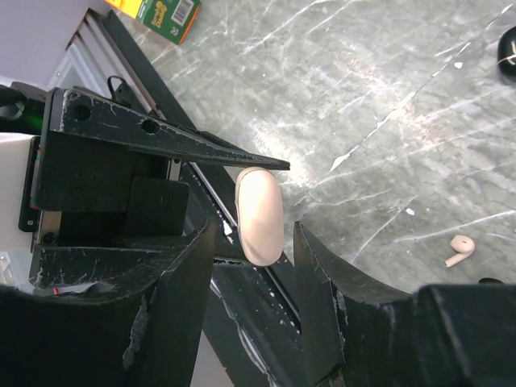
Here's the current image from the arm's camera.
**Question:** How far forward, along the gripper's axis, is the pale earbud at pixel [461, 243] from the tips of the jaws? No need to be exact. Tell me briefly.
**Answer:** The pale earbud at pixel [461, 243] is 60 millimetres ahead.

**Question:** What left-right shift would put the TCP in line with the pale earbud at pixel [461, 243]? No need to be exact. Tell me briefly.
**Answer:** Around 177 millimetres right.

